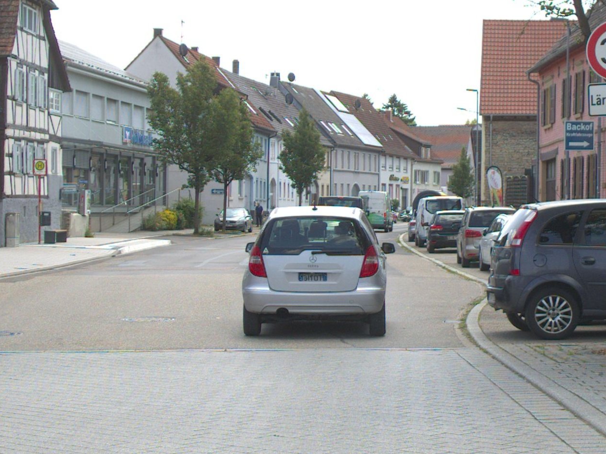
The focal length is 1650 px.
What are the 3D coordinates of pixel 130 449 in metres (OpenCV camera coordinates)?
(-1.12, 1.43, 10.69)

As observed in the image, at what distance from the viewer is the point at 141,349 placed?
60.9ft

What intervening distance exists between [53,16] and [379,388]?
1925 inches

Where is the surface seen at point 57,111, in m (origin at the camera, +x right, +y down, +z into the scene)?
(-9.25, -4.30, 62.21)

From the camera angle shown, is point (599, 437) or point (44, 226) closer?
point (599, 437)

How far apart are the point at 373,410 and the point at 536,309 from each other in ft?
22.6

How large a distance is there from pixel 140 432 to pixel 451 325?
1107 centimetres

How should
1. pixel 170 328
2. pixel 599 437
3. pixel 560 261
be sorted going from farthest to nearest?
1. pixel 170 328
2. pixel 560 261
3. pixel 599 437

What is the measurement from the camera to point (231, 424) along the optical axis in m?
12.0

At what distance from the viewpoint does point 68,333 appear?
20.6 metres

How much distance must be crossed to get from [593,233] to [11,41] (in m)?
40.0

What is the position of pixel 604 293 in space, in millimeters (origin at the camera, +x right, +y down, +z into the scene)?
(3485, 771, 19101)

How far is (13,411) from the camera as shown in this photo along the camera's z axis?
12.9 metres

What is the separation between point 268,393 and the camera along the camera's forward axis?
14243 millimetres

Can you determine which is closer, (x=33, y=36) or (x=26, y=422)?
(x=26, y=422)

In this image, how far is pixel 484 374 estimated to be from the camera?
15.8 metres

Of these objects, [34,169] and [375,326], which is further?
[34,169]

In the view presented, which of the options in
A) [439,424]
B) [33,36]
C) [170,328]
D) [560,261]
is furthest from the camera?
[33,36]

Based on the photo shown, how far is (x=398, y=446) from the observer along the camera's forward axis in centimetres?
1075

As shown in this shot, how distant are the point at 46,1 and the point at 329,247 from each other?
4246cm

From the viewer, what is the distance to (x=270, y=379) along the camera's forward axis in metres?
15.4

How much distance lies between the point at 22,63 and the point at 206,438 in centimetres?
4653

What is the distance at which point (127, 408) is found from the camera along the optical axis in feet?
42.8
